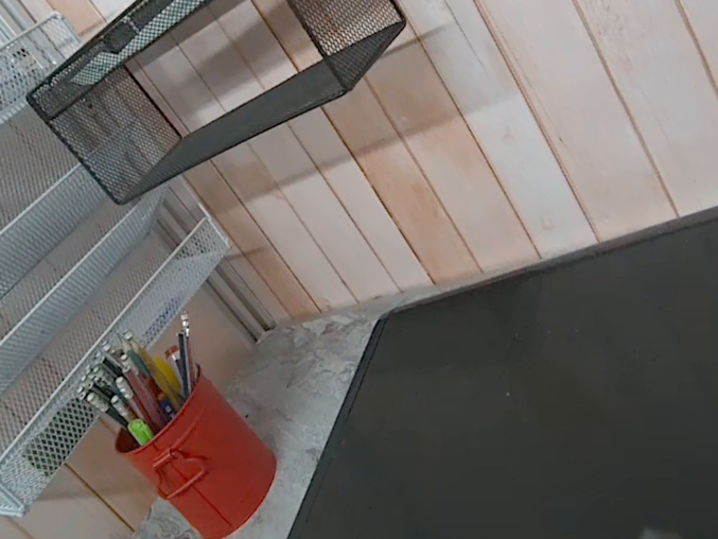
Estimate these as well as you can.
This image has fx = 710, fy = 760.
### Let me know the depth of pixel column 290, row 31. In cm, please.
69.0 centimetres

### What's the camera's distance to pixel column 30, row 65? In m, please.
0.709 metres

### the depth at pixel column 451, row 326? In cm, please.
34.7 centimetres

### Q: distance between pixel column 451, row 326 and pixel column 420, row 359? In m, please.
0.021 metres

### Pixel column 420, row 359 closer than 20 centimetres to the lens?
no

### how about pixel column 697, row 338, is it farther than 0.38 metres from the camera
no

